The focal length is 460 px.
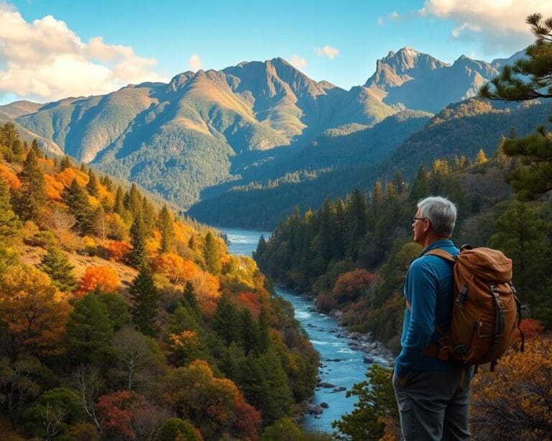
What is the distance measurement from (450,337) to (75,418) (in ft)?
96.2

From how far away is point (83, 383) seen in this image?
2823cm

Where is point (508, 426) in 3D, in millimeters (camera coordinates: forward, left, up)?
(11523, -5888, -5215)

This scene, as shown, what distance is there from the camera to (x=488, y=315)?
4691 mm

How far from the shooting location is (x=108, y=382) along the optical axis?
35.1 metres

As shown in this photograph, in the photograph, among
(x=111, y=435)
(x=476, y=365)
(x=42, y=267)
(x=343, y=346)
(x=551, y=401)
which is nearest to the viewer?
(x=476, y=365)

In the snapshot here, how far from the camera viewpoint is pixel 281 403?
139ft

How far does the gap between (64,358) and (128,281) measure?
79.7 feet

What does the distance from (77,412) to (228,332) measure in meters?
25.0

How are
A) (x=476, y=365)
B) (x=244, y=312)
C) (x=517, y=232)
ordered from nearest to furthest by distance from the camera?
(x=476, y=365) < (x=517, y=232) < (x=244, y=312)

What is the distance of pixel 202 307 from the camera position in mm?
60438

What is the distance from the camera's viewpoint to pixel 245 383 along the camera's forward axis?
43.2 m

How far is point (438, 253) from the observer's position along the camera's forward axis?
515 cm

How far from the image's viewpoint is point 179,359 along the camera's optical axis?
42.8 m

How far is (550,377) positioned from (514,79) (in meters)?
8.42

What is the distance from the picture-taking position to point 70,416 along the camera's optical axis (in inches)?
1117

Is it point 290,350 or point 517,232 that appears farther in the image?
point 290,350

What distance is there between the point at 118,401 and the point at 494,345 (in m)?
30.2

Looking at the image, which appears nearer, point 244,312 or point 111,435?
point 111,435

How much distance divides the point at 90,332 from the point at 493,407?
31607 mm

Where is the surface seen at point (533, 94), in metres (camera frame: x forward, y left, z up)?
(12.38, -7.01, 3.43)

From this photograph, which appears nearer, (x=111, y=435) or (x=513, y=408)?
(x=513, y=408)

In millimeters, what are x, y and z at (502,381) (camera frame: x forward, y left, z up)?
(13867, -6889, -4917)
